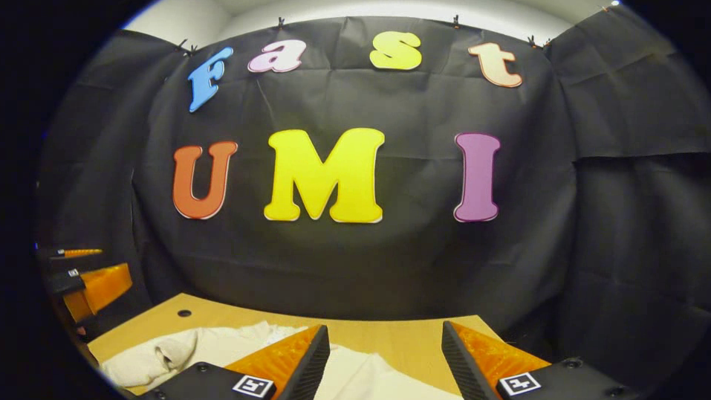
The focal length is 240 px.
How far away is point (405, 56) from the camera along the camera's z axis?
75.2cm

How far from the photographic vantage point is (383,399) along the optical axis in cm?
30.0

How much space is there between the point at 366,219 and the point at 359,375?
1.611 feet

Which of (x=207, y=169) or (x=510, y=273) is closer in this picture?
(x=510, y=273)

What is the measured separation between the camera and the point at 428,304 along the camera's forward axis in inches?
27.29

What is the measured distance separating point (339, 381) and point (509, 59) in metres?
1.358

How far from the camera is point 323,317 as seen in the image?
0.714 m

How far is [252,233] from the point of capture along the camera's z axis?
0.738 meters

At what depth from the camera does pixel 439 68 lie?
73.3 centimetres

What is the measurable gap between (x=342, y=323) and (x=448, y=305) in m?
0.366

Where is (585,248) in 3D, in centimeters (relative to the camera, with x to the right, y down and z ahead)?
(77.2, 16.8, 50.3)

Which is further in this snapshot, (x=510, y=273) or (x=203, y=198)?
(x=203, y=198)

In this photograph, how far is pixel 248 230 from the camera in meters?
0.739

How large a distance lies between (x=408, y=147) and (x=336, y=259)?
455mm

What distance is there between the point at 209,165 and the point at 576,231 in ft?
4.492

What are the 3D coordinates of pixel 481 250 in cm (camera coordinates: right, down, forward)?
(41.2, 18.6, 68.2)

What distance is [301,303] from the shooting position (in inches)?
28.33

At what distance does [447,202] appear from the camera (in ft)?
2.282

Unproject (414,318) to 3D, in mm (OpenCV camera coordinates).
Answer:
(192, 456, 694)

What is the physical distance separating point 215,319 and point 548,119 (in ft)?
4.739
